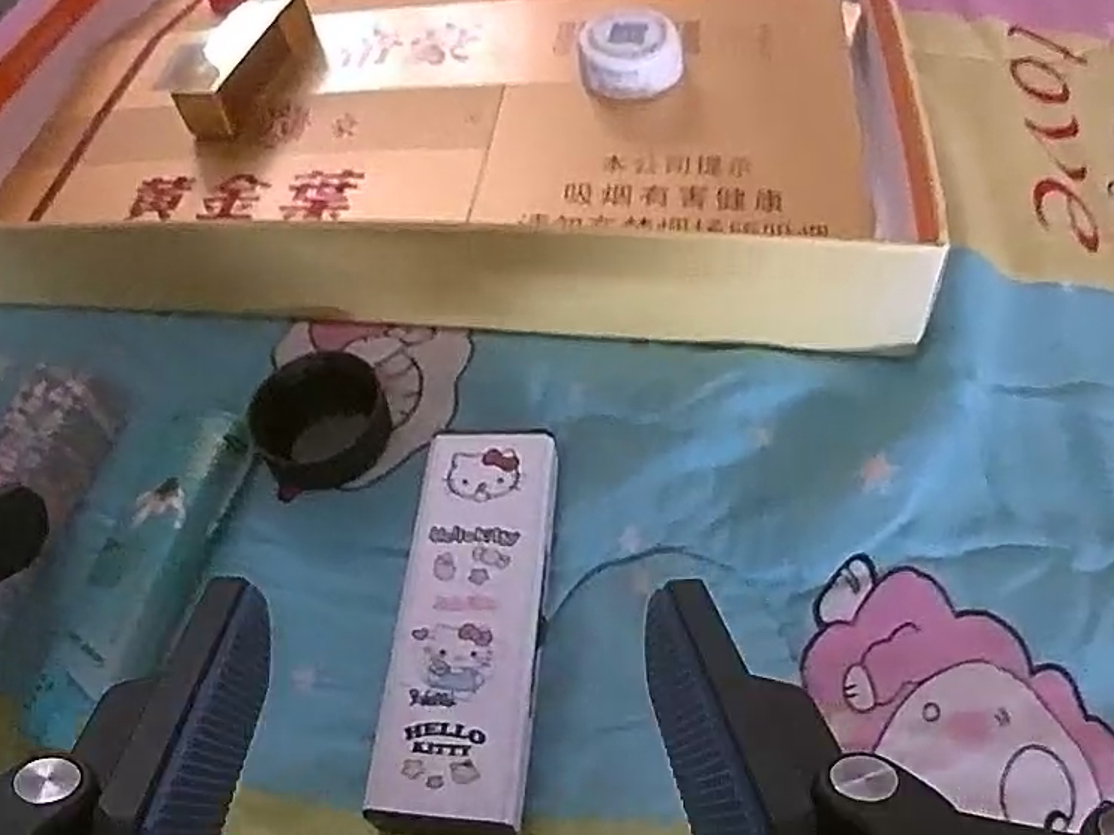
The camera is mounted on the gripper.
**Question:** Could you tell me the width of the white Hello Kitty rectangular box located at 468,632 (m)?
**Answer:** 0.025 m

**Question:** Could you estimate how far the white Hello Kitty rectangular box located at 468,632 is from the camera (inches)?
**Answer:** 6.1 in

